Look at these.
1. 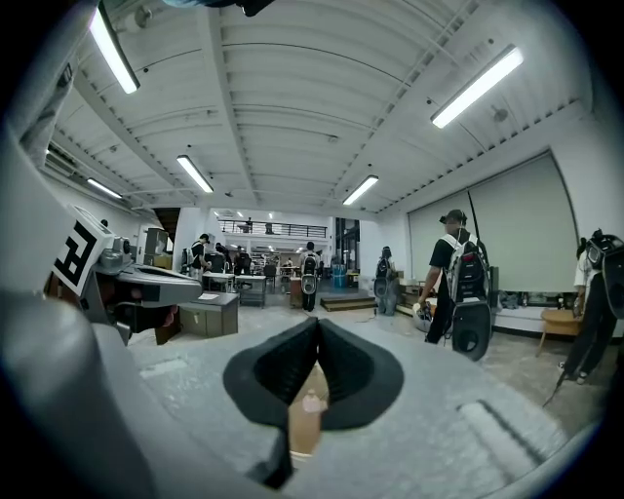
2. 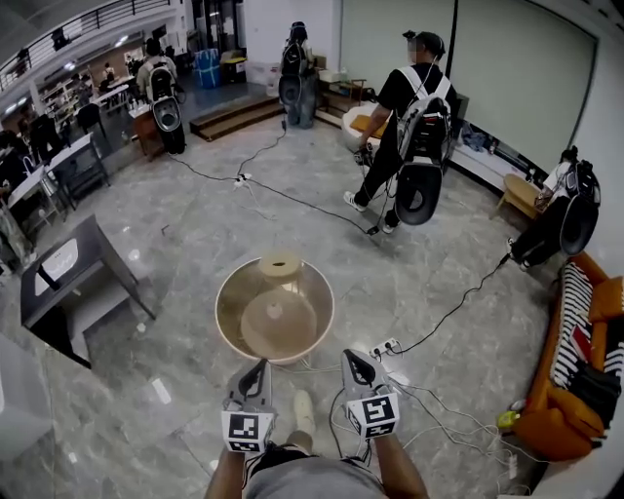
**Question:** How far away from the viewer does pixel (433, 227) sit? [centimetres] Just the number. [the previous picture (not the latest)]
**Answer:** 298

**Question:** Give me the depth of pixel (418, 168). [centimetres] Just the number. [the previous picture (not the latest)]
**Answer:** 234

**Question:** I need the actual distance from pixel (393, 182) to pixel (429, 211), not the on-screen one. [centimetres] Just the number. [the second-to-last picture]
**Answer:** 120

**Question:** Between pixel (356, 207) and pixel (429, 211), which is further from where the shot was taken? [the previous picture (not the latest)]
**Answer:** pixel (356, 207)

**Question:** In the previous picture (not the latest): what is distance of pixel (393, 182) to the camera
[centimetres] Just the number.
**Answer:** 299

